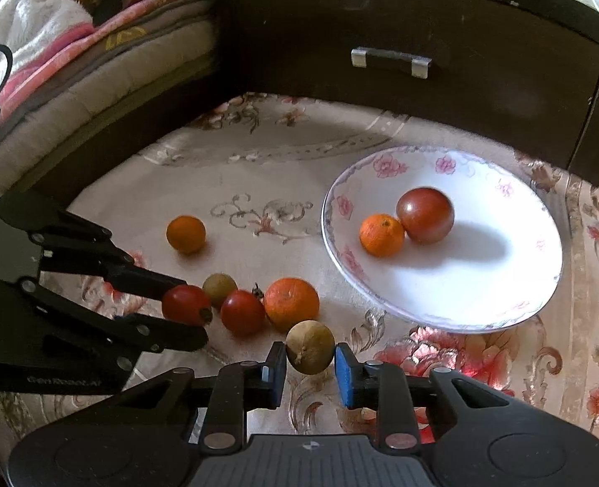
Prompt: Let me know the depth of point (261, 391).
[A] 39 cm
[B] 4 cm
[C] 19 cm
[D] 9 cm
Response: [D] 9 cm

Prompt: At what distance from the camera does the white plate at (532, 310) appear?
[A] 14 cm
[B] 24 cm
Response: [A] 14 cm

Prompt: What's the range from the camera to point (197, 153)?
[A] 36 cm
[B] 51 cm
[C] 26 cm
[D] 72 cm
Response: [A] 36 cm

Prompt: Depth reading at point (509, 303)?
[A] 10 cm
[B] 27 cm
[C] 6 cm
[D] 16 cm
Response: [D] 16 cm

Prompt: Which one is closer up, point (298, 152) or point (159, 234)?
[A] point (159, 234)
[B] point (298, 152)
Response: [A] point (159, 234)

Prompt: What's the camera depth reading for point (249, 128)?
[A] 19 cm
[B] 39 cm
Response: [B] 39 cm

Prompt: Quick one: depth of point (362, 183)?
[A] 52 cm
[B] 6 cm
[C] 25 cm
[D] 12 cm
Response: [C] 25 cm

